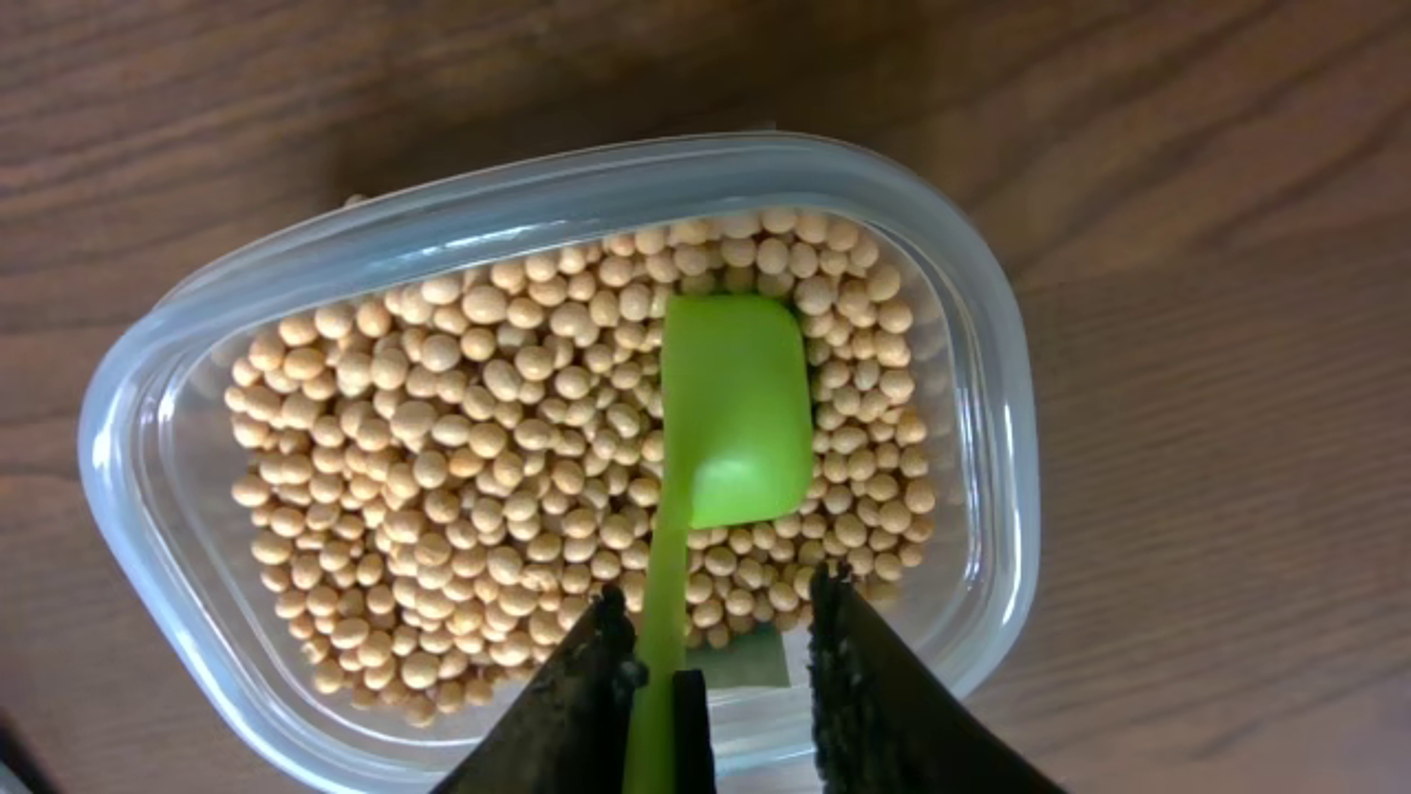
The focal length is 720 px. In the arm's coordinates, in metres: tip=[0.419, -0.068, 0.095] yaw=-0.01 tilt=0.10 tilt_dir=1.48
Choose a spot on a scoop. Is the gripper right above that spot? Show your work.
Scoop: pixel (737, 422)
Going straight down, the gripper lands at: (697, 656)
Offset right in the image ≈ 0.007 m
Offset up in the image ≈ 0.018 m
Image right, in the arm's axes = (cos(yaw), sin(yaw)) = (cos(-0.01), sin(-0.01)) = (1.000, -0.010)
Image up, in the arm's axes = (-sin(yaw), cos(yaw)) = (0.010, 1.000)
Move = offset right · image right + offset up · image up = 0.007 · (1.000, -0.010) + 0.018 · (0.010, 1.000) = (0.007, 0.018) m
Target = tip + move = (0.419, -0.068) + (0.007, 0.018) = (0.426, -0.050) m
Length of the move = √(0.007² + 0.018²) = 0.019 m
Lined up (within 0.02 m)? 0.019 < 0.02, so yes
